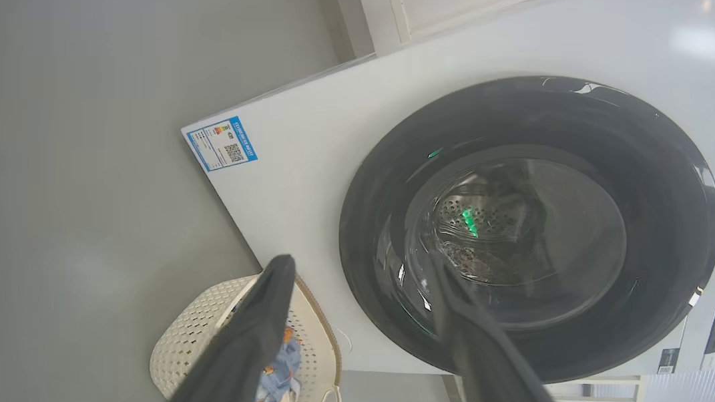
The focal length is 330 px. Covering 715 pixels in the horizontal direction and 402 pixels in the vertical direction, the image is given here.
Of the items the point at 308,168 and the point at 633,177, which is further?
the point at 308,168

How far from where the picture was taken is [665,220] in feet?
1.15

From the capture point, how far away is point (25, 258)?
0.32 metres

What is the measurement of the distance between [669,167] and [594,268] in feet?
0.59

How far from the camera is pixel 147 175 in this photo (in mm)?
460

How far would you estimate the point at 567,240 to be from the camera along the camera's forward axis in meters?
0.46

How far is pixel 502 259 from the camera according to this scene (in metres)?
0.51

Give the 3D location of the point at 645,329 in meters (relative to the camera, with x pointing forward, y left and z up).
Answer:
(0.407, -0.373, -0.167)

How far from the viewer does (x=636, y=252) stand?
0.39m

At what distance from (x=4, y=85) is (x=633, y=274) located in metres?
0.74

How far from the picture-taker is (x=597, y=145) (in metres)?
0.34

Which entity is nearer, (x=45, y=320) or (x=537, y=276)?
(x=45, y=320)

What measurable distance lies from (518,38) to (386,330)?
44.0cm

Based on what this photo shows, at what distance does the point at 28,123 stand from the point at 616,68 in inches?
23.86

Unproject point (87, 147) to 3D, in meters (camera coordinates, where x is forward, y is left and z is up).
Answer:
(0.394, 0.319, 0.063)

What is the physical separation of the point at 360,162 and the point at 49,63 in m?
0.37

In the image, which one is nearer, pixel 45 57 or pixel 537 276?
pixel 45 57

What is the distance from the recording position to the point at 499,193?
0.46 m

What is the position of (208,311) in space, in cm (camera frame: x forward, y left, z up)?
(42.5, 18.9, -14.1)

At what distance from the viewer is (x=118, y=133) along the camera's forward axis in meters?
0.43

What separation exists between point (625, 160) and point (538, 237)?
0.551 ft
